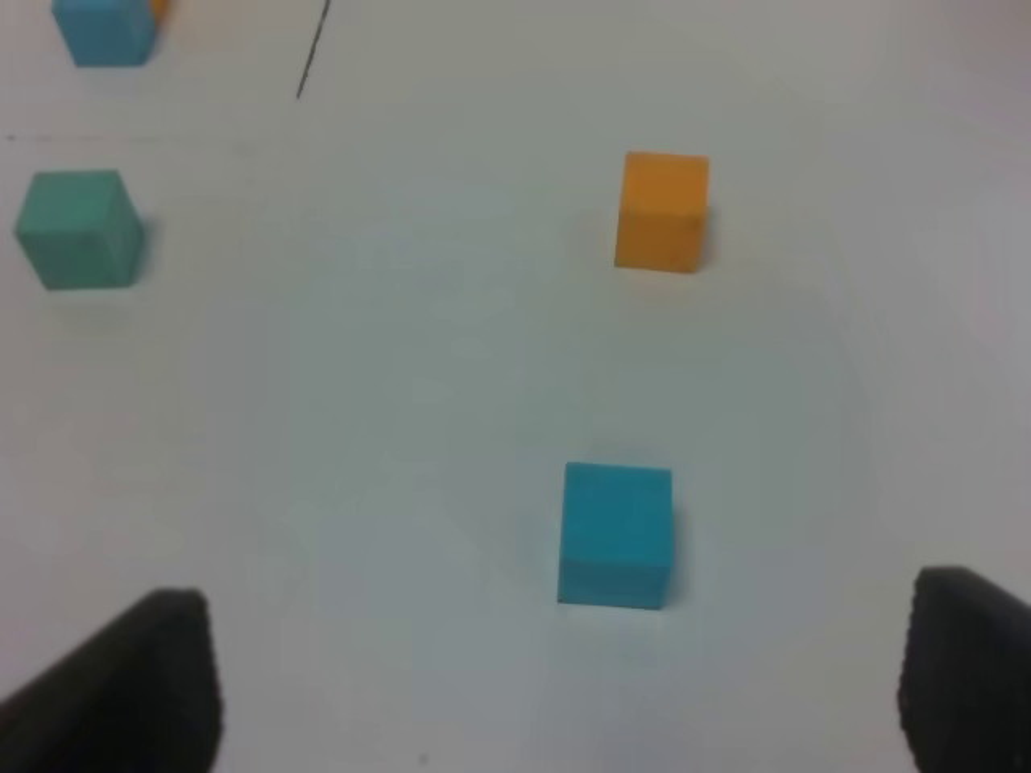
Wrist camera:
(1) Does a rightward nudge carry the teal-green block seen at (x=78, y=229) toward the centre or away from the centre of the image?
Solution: toward the centre
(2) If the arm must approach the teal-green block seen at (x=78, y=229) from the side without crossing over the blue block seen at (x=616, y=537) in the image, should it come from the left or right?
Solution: left
